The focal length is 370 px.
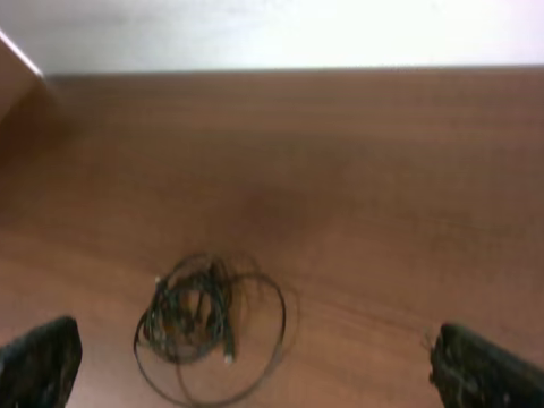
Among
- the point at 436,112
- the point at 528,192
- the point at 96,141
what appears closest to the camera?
the point at 528,192

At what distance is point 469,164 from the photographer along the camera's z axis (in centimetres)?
47.2

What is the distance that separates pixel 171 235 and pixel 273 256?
6.59 inches

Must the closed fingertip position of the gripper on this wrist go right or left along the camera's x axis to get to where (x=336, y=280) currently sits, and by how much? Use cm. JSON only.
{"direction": "right", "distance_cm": 7.9}

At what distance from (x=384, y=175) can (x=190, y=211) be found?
11.28 inches

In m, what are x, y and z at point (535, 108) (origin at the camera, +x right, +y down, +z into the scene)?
(0.346, -0.126, 0.488)

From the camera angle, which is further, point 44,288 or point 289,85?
point 289,85

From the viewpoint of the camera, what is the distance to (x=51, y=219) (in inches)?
25.32

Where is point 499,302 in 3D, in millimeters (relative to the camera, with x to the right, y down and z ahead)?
(232, 100, 380)

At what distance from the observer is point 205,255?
0.510 m

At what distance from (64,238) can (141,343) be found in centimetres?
26.1

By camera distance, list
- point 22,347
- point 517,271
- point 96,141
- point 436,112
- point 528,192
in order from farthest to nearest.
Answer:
point 96,141 > point 436,112 > point 528,192 > point 517,271 > point 22,347

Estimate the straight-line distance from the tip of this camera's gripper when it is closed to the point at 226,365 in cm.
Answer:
36.4

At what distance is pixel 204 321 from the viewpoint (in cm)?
45.8

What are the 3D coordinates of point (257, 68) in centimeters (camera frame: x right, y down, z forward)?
(-2.7, -26.1, 70.7)

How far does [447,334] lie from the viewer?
9.2 cm

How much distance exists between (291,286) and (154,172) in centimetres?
32.8

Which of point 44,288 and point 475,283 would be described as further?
point 44,288

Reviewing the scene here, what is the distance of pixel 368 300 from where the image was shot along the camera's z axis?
0.416m

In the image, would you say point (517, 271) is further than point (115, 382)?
No

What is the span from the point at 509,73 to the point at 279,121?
341 millimetres

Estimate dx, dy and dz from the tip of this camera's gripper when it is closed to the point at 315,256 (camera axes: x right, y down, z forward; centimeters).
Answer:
(5.7, 3.1, 36.9)

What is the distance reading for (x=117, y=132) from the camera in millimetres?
729

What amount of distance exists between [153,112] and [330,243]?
1.527 ft

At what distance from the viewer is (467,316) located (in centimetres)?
38.0

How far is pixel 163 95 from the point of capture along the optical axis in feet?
2.453

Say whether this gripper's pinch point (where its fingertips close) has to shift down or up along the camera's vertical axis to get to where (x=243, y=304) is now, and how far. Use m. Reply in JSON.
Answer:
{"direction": "down", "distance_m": 0.090}
